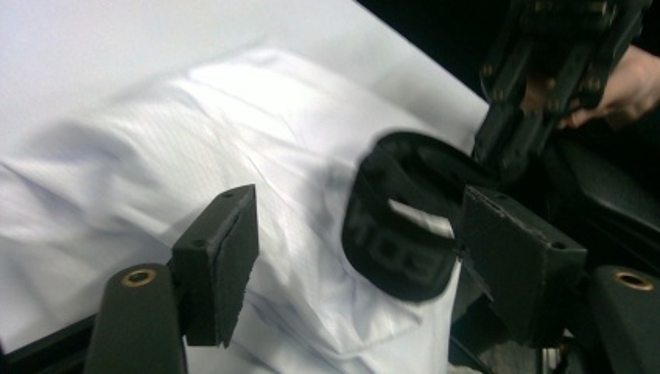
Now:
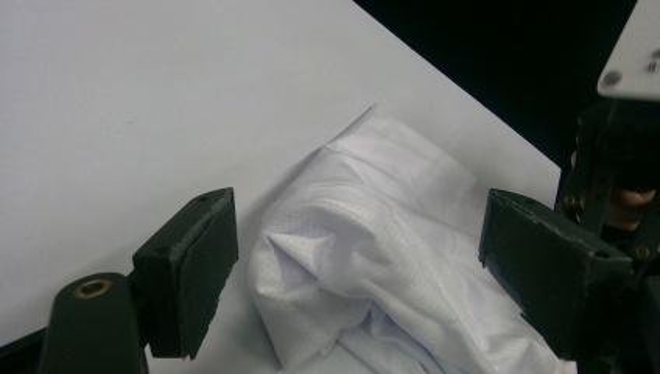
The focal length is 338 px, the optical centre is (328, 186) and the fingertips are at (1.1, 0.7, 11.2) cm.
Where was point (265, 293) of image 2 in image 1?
[11, 236]
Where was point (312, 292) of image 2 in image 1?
[77, 228]
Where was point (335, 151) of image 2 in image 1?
[183, 80]
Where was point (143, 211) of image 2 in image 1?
out of view
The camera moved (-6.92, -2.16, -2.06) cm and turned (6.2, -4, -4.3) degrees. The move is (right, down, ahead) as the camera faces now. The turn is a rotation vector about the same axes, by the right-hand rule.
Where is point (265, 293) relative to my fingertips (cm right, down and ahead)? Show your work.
Same point in image 1: (11, 236)
Lens distortion: small
Corrected for the turn = (11, 236) rotated by (-6.2, 4, 4.3) degrees = (44, 248)
Shift in x = 44 - 265 = -221 px
Pixels from centre = 44 - 328 = -284 px
Depth = (focal length * move right - pixels from centre * move ahead) / shift = (338 * (-6.92) - (-284) * (-2.06)) / (-221) = (-2338.96 - 585.04) / (-221) = -2924 / (-221) = 13.2 cm
Right of the camera = (x - centre x) * depth / focal length = (265 - 328) * 13.2 / 338 = -2.5 cm
Down from the camera = (y - centre y) * depth / focal length = (293 - 186) * 13.2 / 338 = 4.2 cm
Offset = (right, down, depth) - fingertips = (-2.5, 4.2, 13.2) - (1.1, 0.7, 11.2) = (-3.6, 3.5, 2.0) cm
If I closed now, would that point be between the fingertips? no
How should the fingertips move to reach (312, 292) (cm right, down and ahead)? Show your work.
Same point in image 1: (77, 228)
Lens distortion: small
Corrected for the turn = (77, 228) rotated by (-6.2, 4, 4.3) degrees = (105, 245)
Shift in x = 105 - 312 = -207 px
Pixels from centre = 105 - 328 = -223 px
Depth = (focal length * move right - pixels from centre * move ahead) / shift = (338 * (-6.92) - (-223) * (-2.06)) / (-207) = (-2338.96 - 459.38) / (-207) = -2798.34 / (-207) = 13.5 cm
Right of the camera = (x - centre x) * depth / focal length = (312 - 328) * 13.5 / 338 = -0.6 cm
Down from the camera = (y - centre y) * depth / focal length = (292 - 186) * 13.5 / 338 = 4.2 cm
Offset = (right, down, depth) - fingertips = (-0.6, 4.2, 13.5) - (1.1, 0.7, 11.2) = (-1.7, 3.5, 2.3) cm
If I closed now, would that point be between the fingertips? no
